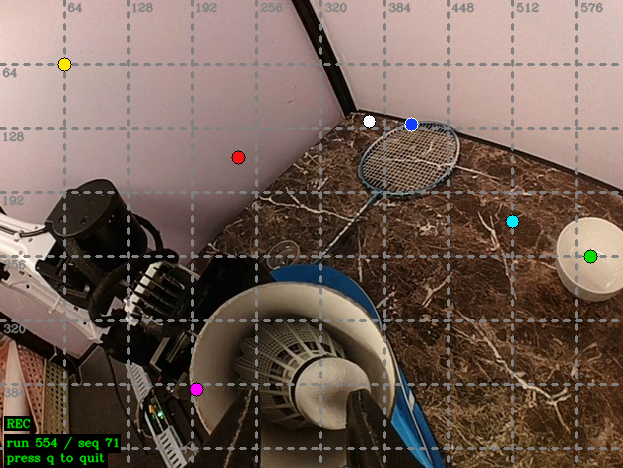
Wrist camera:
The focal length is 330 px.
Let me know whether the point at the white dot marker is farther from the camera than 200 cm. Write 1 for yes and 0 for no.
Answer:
0
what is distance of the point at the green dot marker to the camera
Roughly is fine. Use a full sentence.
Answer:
From the lens, the point at the green dot marker is about 34 cm away.
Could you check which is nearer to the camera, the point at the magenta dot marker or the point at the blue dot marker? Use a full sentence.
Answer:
For the point at the magenta dot marker versus the point at the blue dot marker, closer to the camera is the point at the magenta dot marker.
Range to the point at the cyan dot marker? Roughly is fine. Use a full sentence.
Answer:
The point at the cyan dot marker has a depth from the camera of 46 cm.
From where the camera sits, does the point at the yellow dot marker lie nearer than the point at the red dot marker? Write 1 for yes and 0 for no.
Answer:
1
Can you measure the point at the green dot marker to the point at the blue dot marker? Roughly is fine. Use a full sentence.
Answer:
The real-world distance between the point at the green dot marker and the point at the blue dot marker is approximately 49 cm.
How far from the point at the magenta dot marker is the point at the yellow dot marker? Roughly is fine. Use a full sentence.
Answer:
distance from the point at the yellow dot marker to the point at the magenta dot marker is roughly 65 cm
